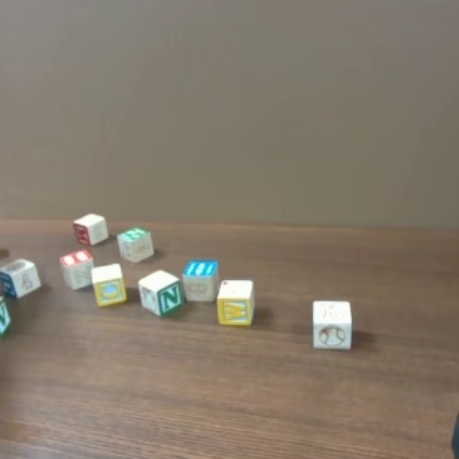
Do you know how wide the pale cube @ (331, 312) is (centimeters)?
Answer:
3.0 cm
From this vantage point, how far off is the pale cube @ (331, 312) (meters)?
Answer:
0.398 m
